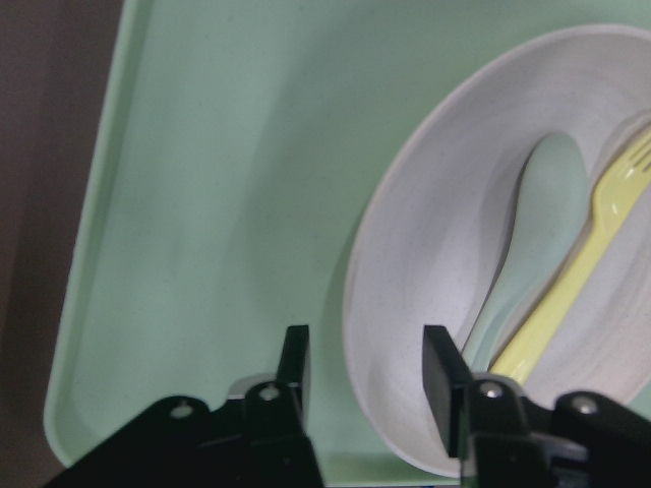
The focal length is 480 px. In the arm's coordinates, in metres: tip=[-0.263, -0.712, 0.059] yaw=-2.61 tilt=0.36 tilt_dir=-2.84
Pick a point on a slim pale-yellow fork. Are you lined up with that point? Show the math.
Slim pale-yellow fork: pixel (625, 180)
Where the gripper would land: (338, 321)
Gap right in the image ≈ 0.146 m
Gap up in the image ≈ 0.045 m
Image right, in the arm's axes = (cos(yaw), sin(yaw)) = (cos(-2.61), sin(-2.61)) = (-0.862, -0.507)
Image up, in the arm's axes = (-sin(yaw), cos(yaw)) = (0.507, -0.862)
Move = gap right × image right + gap up × image up = 0.146 × (-0.862, -0.507) + 0.045 × (0.507, -0.862) = (-0.103, -0.113) m
Target = tip + move = (-0.263, -0.712) + (-0.103, -0.113) = (-0.366, -0.825) m
Distance to move = √((-0.103)² + (-0.113)²) = 0.153 m
Lined up (within 0.02 m)? 0.153 ≥ 0.02, so no
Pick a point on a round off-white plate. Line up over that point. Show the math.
Round off-white plate: pixel (432, 236)
Where the gripper would land: (338, 321)
Gap right in the image ≈ 0.048 m
Gap up in the image ≈ 0.026 m
Image right, in the arm's axes = (cos(yaw), sin(yaw)) = (cos(-2.61), sin(-2.61)) = (-0.862, -0.507)
Image up, in the arm's axes = (-sin(yaw), cos(yaw)) = (0.507, -0.862)
Move = gap right × image right + gap up × image up = 0.048 × (-0.862, -0.507) + 0.026 × (0.507, -0.862) = (-0.028, -0.047) m
Target = tip + move = (-0.263, -0.712) + (-0.028, -0.047) = (-0.291, -0.759) m
Distance to move = √((-0.028)² + (-0.047)²) = 0.055 m
Lined up to begin with (within 0.02 m)? 0.055 ≥ 0.02, so no
